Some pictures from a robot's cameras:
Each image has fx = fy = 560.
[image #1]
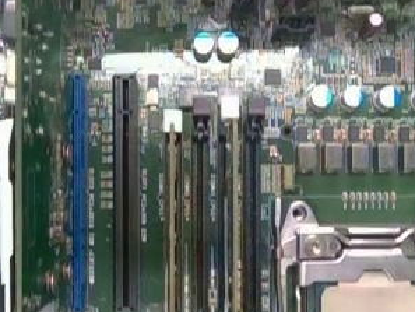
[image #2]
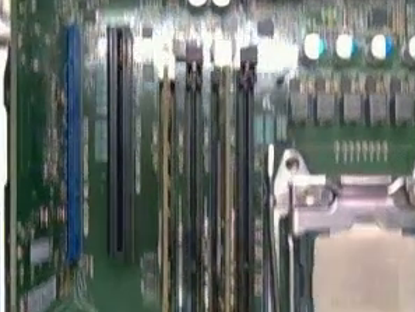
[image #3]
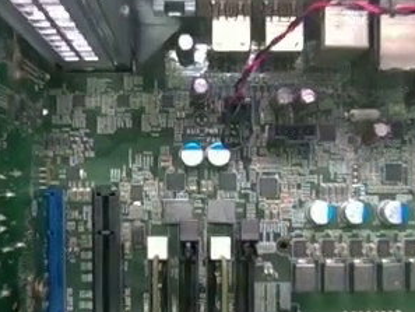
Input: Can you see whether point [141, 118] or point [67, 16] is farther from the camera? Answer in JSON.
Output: {"result": "point [141, 118]"}
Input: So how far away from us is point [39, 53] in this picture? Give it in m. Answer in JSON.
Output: {"result_m": 0.175}
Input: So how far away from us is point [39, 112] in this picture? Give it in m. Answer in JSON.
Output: {"result_m": 0.178}
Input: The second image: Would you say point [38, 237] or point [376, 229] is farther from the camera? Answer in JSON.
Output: {"result": "point [376, 229]"}
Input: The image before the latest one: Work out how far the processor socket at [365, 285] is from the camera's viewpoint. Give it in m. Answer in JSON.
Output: {"result_m": 0.212}
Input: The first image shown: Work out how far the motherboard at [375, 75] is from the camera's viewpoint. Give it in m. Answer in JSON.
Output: {"result_m": 0.223}
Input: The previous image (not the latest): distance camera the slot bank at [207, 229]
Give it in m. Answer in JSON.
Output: {"result_m": 0.216}
